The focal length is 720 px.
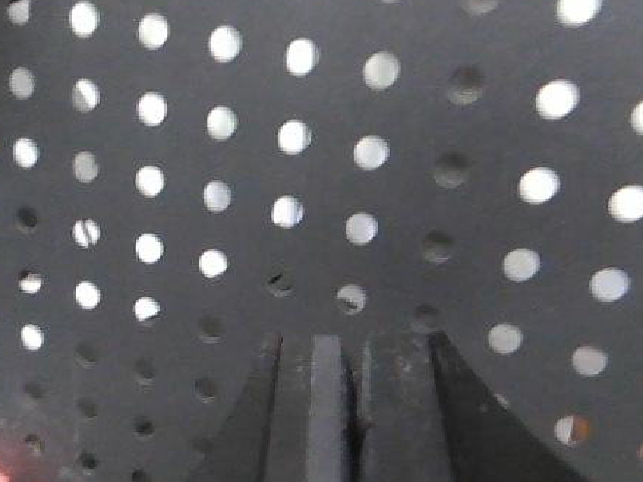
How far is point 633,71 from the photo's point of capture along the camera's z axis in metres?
0.126

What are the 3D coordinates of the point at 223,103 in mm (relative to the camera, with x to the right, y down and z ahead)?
(-21, -29, 153)

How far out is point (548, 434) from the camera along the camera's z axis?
0.153m

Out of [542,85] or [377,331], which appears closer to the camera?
[542,85]

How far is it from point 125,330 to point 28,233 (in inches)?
1.30

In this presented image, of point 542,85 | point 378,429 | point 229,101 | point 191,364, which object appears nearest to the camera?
point 378,429

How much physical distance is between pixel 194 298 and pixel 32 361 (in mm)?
52

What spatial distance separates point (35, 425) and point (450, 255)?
0.122m

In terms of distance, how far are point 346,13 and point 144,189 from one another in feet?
0.202

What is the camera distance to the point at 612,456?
0.491 ft

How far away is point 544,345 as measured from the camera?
147 mm

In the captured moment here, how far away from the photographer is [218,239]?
163mm

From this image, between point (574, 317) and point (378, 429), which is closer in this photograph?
point (378, 429)

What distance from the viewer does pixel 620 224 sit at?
0.135 m

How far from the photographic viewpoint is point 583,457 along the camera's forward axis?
0.152 m

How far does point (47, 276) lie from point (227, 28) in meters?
0.078

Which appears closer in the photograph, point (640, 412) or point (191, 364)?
point (640, 412)

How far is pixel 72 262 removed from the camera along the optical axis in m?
0.178

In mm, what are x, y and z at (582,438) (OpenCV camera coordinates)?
(54, 41, 150)

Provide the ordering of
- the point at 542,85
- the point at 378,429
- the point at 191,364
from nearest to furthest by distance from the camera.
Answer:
1. the point at 378,429
2. the point at 542,85
3. the point at 191,364

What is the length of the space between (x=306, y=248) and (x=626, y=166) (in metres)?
0.067

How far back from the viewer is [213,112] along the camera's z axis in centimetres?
15.3

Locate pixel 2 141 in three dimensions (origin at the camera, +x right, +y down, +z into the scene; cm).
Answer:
(-7.5, -2.4, 17.3)
